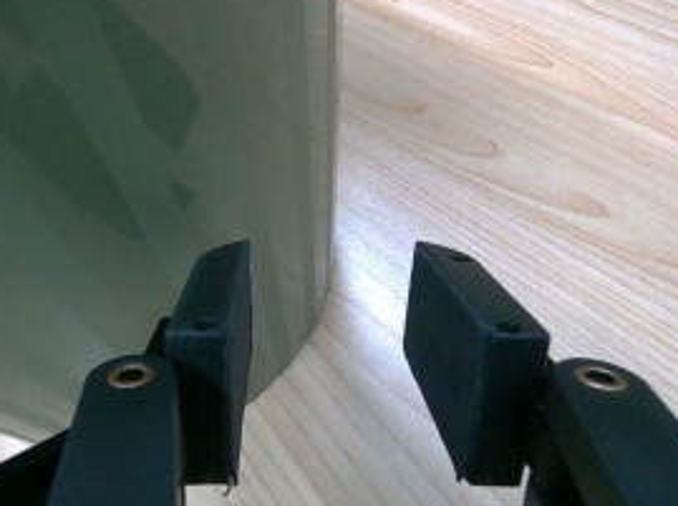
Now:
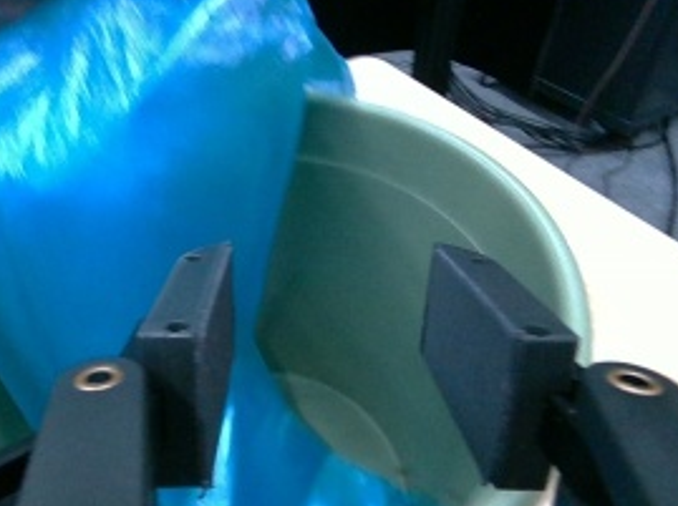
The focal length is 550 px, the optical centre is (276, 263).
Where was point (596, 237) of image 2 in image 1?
out of view
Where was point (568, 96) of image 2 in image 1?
out of view
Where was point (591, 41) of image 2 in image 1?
out of view
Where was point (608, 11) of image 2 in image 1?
out of view
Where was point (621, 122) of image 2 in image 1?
out of view
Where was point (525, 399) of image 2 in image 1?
on the gripper
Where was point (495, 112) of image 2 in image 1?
out of view
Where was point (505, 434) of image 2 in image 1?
on the gripper
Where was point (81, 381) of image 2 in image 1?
on the gripper
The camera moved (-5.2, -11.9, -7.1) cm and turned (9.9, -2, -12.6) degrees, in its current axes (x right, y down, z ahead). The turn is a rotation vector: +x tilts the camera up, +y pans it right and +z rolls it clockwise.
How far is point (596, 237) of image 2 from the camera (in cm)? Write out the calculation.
In image 1: out of view, so can't triangulate
Depth ≈ 45.6 cm
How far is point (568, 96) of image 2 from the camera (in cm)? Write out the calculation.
In image 1: out of view, so can't triangulate
Depth ≈ 150.9 cm
